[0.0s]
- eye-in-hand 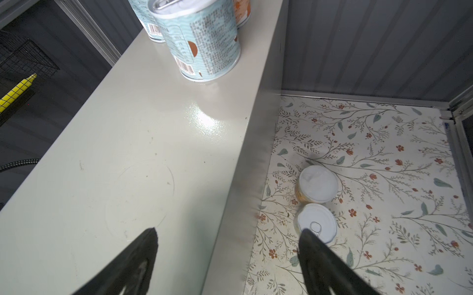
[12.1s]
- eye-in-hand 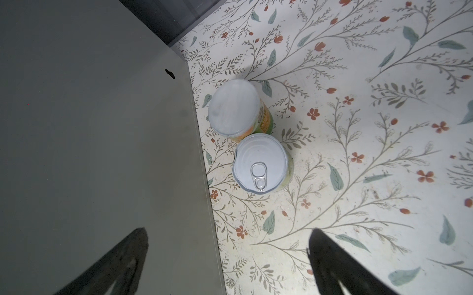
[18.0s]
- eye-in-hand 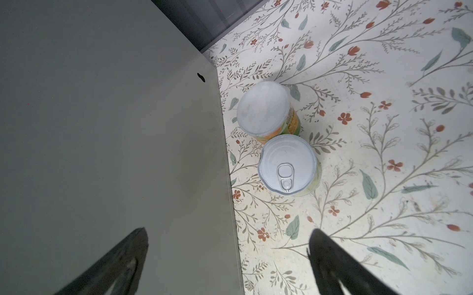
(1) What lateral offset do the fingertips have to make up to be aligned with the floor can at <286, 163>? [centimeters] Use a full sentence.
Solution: The left/right displacement of the floor can at <286, 163> relative to the tool tip is 7.8 cm to the right.
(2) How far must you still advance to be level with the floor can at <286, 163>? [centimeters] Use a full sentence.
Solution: Along the gripper's pointing direction, the floor can at <286, 163> lies ahead of the fingertips by 11.8 cm.
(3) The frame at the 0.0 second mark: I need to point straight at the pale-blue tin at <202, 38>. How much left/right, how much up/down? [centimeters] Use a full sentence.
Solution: Getting the TCP in line with the pale-blue tin at <202, 38> takes 2.0 cm to the left and 10.0 cm up.
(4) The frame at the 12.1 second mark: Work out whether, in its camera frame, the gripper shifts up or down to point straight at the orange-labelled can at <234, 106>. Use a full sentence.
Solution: In the wrist camera image, pointing straight at the orange-labelled can at <234, 106> requires the gripper to move up.
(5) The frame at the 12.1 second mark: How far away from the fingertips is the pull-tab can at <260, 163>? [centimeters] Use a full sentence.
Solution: The distance from the fingertips to the pull-tab can at <260, 163> is 13.0 cm.
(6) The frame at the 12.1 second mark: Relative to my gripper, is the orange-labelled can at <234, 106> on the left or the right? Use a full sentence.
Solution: Relative to the gripper, the orange-labelled can at <234, 106> is on the right.
